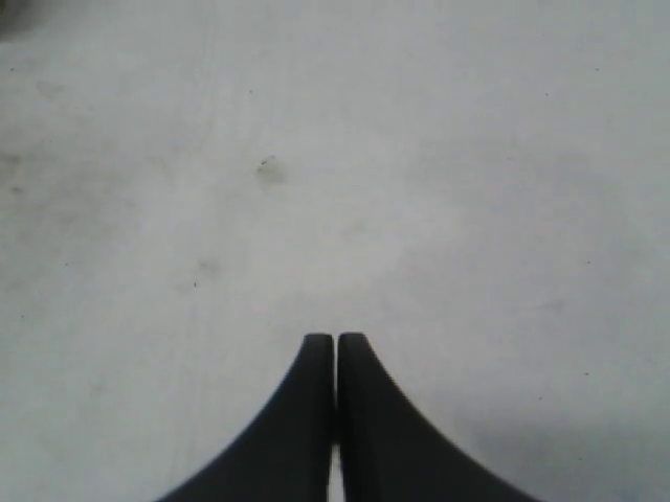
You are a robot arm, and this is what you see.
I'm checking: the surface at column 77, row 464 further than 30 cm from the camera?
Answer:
Nope.
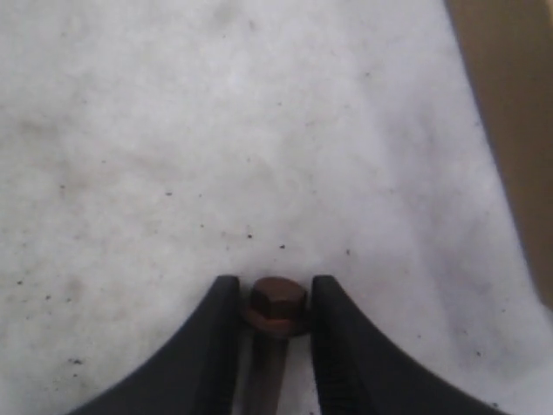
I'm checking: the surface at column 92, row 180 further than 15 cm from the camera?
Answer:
Nope.
